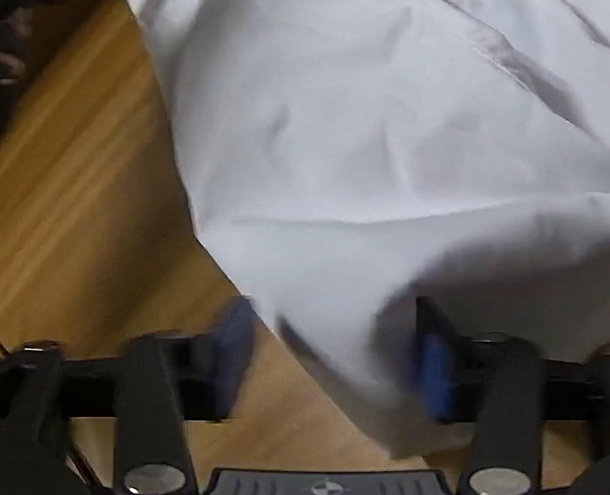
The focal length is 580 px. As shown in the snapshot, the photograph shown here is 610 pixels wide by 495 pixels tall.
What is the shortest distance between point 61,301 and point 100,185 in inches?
3.62

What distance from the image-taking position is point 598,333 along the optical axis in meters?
0.155

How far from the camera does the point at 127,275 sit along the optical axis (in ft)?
1.132

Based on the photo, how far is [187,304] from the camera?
302 millimetres

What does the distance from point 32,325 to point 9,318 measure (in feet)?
0.141

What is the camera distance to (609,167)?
0.136 meters

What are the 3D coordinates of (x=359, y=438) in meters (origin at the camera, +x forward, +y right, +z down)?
(0.215, 0.020, 0.074)

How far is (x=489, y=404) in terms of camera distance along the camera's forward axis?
0.083 metres

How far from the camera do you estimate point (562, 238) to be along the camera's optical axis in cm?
13.6

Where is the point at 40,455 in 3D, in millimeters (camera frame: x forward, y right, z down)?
(67, -34, 28)

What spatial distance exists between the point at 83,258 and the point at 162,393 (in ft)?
1.072

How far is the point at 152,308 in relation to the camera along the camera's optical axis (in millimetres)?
319

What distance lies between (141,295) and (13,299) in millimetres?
171

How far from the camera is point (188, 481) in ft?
0.219

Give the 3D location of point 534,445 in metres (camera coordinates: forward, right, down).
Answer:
(0.072, 0.030, 0.028)

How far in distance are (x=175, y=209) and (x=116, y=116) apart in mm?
150

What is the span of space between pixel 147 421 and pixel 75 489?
1.8 centimetres

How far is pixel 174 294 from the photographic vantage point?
312mm
